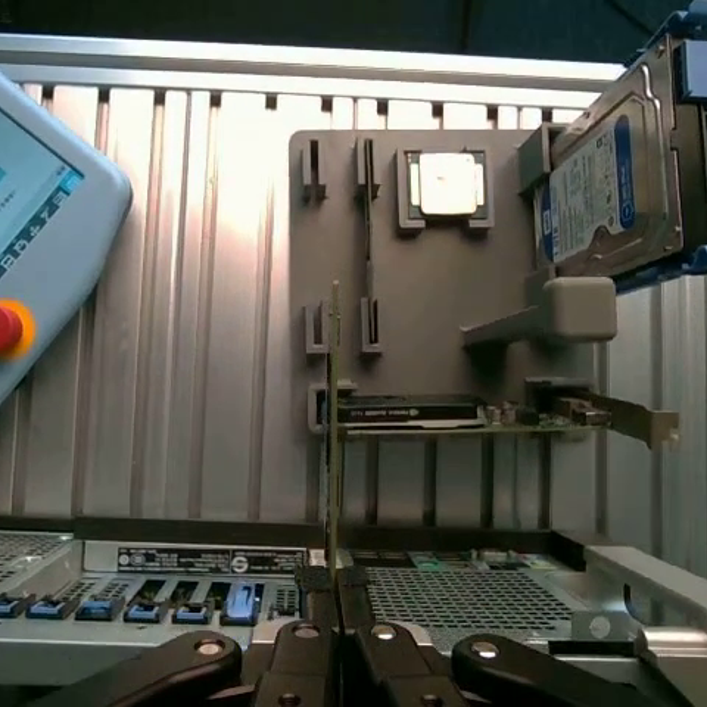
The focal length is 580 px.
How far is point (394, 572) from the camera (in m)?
0.33
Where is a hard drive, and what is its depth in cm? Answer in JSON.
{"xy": [628, 199], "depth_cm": 28.8}
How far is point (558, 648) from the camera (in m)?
0.24
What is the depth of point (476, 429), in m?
0.32
